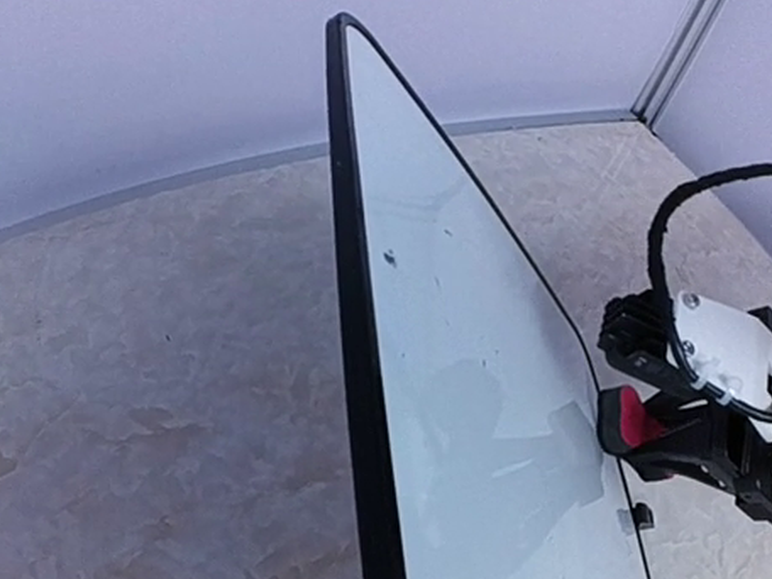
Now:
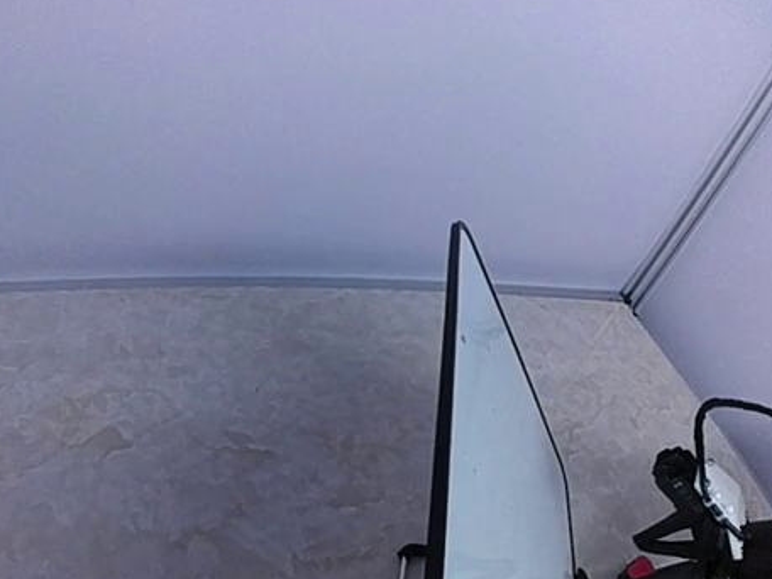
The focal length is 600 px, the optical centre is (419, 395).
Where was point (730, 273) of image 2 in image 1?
[764, 74]
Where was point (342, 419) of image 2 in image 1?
[289, 351]
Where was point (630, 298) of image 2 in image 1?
[645, 115]
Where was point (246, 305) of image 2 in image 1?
[144, 222]
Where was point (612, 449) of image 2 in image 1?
hidden
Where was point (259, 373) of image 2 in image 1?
[169, 313]
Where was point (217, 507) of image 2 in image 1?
[134, 527]
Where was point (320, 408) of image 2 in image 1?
[257, 343]
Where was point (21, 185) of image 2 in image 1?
out of view
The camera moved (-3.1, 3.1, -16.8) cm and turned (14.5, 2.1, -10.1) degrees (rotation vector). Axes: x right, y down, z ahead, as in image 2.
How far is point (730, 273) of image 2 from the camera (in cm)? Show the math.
In image 1: (764, 74)
Lens distortion: too large to triangulate
Depth ≈ 84.1 cm
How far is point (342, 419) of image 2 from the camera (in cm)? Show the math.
In image 1: (289, 351)
Lens distortion: small
Without the rotation = (289, 351) rotated by (-14.5, -2.1, 10.1) degrees = (261, 479)
Disparity in x = 261 - 342 = -81 px
Pixels from centre = 261 - 419 = -158 px
Depth = (focal length · move right - pixels from centre · move ahead) / disparity = (600 · (-3.1) - (-158) · (-16.8)) / (-81) = (-1860 - 2654.4) / (-81) = -4514.4 / (-81) = 55.7 cm
